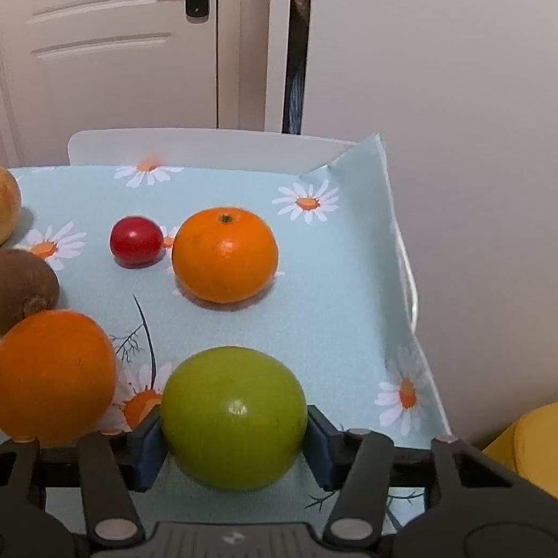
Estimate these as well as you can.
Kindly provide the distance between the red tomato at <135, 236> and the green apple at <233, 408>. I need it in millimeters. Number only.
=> 154
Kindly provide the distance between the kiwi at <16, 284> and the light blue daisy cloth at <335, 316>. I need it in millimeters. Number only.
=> 172
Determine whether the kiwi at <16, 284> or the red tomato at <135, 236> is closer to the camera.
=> kiwi
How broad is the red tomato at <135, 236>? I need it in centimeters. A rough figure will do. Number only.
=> 3
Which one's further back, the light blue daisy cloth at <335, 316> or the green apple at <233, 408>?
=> light blue daisy cloth
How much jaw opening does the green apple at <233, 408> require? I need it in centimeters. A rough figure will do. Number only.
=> 5
